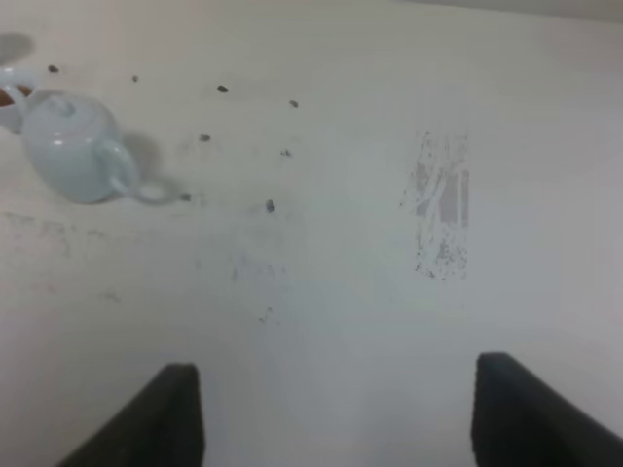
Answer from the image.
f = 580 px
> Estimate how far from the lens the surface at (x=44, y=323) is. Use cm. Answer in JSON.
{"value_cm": 40.9}
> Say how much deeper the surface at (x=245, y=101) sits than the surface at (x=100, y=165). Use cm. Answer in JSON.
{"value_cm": 11.7}
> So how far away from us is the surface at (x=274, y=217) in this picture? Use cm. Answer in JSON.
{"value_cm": 47.1}
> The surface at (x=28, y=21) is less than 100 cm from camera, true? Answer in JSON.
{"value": true}
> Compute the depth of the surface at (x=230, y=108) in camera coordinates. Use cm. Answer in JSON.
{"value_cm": 55.6}
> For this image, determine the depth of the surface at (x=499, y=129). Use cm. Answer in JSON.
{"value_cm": 54.0}
